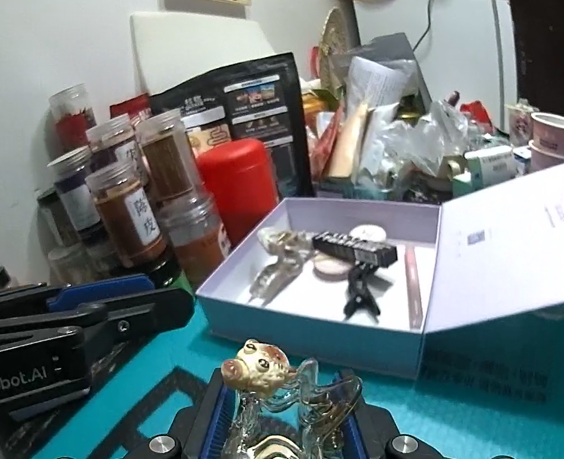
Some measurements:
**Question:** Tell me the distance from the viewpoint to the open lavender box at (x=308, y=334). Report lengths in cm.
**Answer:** 29.0

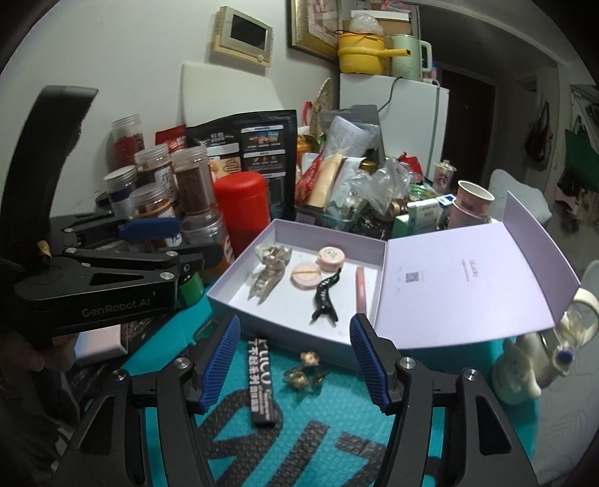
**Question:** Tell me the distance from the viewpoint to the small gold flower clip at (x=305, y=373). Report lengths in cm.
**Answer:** 24.8

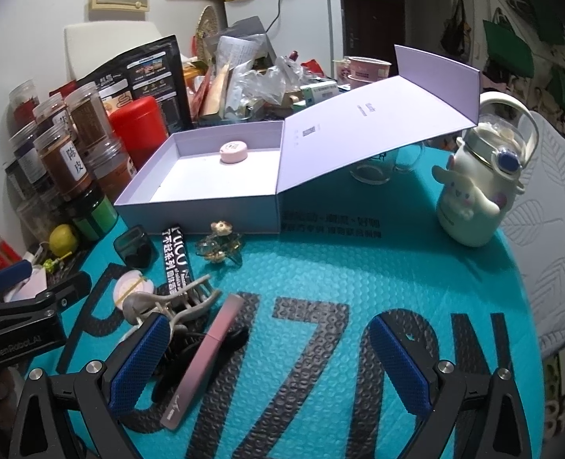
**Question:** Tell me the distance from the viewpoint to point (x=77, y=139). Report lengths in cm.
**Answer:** 28.0

